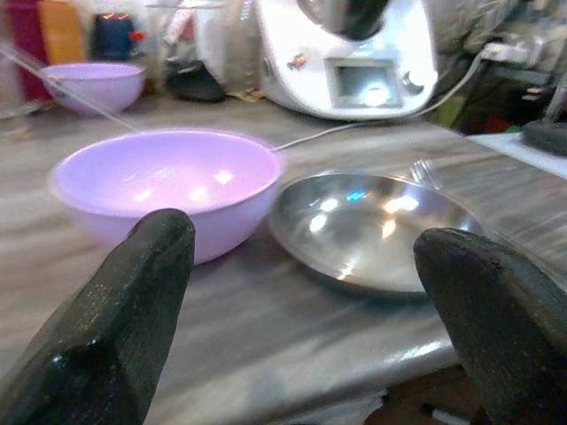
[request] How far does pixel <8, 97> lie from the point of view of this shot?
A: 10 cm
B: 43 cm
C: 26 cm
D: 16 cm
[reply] B
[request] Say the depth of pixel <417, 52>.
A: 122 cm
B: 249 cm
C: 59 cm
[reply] C
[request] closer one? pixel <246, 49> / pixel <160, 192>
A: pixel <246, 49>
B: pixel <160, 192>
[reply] B
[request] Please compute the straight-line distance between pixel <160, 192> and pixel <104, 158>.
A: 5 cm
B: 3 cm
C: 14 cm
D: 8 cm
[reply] A
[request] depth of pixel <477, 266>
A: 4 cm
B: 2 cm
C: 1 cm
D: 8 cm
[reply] D
